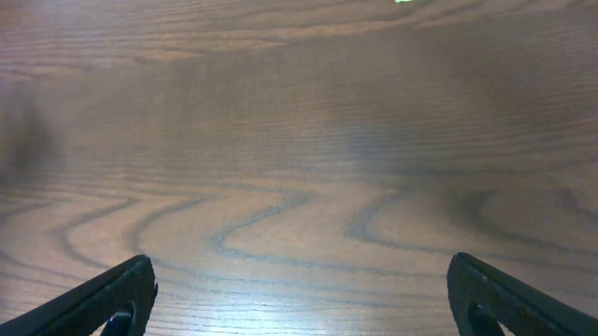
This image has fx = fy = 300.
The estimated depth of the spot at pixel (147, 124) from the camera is 35.8 cm.
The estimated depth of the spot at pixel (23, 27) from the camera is 46.2 cm.
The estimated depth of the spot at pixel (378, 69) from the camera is 31.4 cm.
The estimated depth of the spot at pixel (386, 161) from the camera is 28.6 cm.
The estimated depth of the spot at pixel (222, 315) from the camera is 27.7 cm.
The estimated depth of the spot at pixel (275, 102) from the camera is 33.0 cm.
